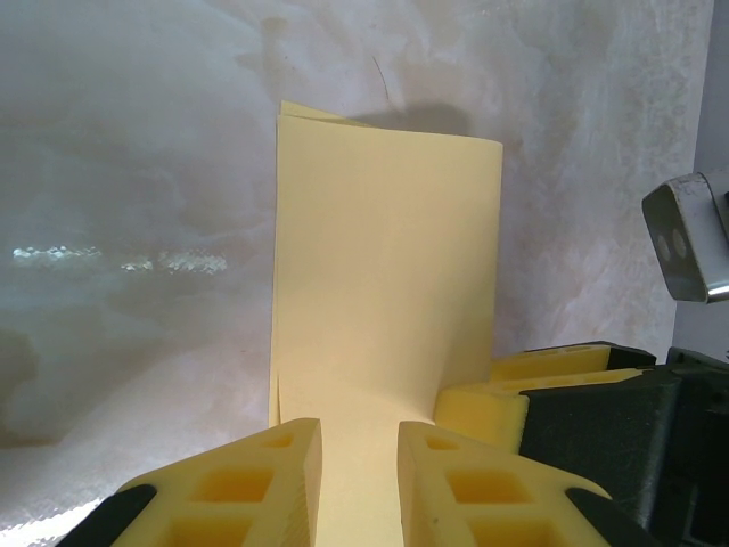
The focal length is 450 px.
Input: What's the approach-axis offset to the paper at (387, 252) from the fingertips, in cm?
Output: 6.7
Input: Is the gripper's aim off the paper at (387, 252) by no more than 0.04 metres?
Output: yes
